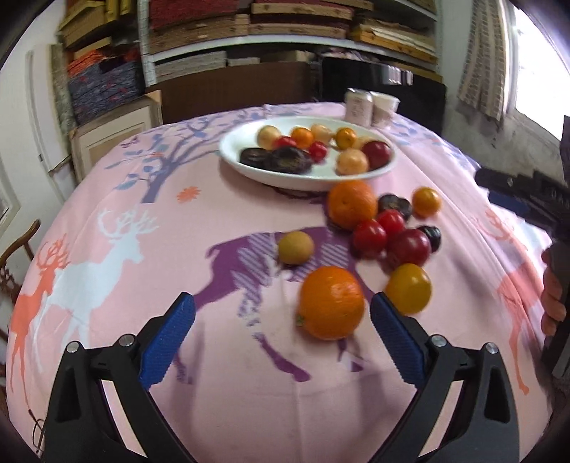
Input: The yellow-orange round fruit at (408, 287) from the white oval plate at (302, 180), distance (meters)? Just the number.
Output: 0.135
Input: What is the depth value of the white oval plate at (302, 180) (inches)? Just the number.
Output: 8.1
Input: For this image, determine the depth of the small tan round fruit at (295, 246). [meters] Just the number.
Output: 0.167
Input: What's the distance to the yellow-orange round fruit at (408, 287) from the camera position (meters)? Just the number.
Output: 0.126
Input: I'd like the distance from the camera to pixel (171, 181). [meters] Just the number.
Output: 0.281
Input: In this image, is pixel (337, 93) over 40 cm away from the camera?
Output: Yes.
